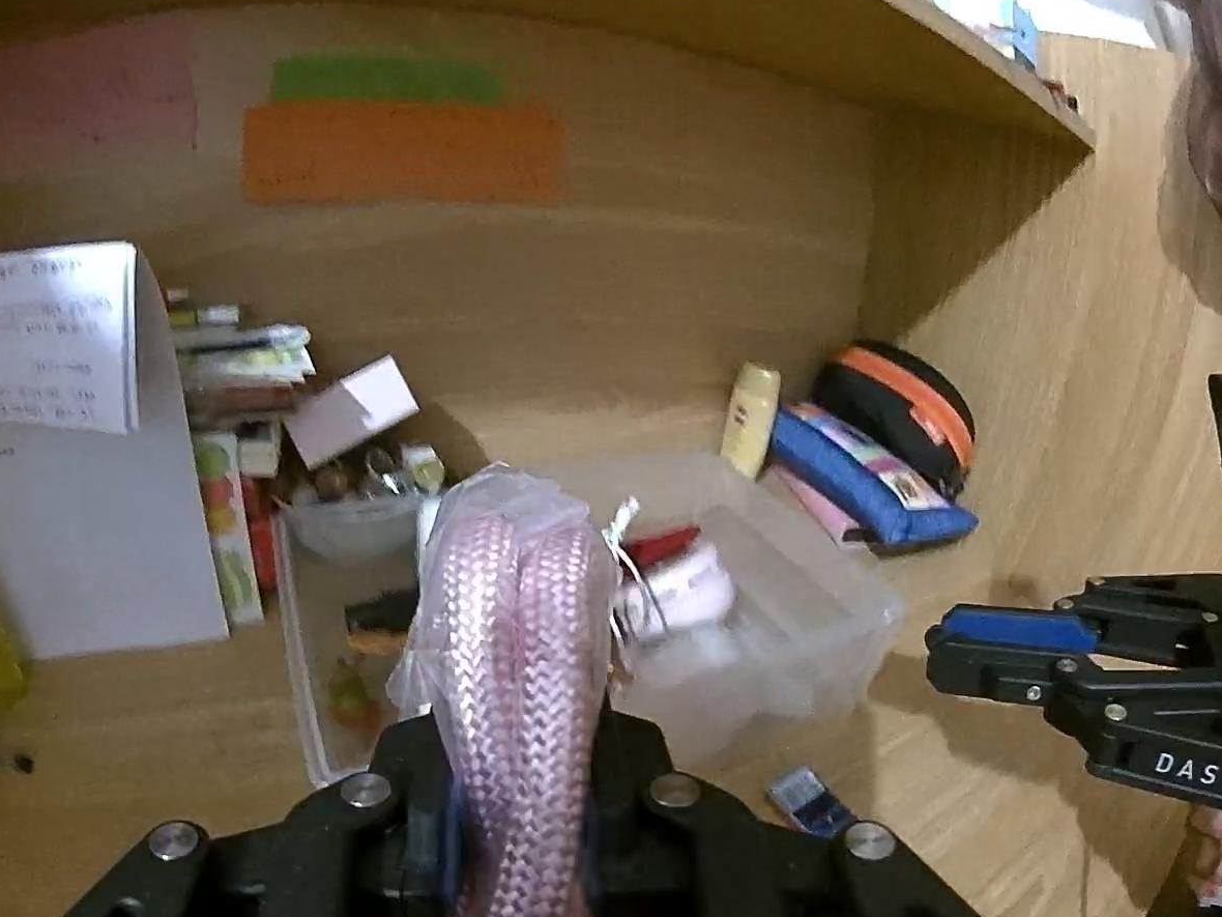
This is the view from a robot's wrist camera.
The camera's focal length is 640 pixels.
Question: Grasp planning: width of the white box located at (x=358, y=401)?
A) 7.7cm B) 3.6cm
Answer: B

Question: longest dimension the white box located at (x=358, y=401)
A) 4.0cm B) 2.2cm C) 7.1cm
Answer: C

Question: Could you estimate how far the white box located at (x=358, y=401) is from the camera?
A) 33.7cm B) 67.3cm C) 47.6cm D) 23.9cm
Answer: A

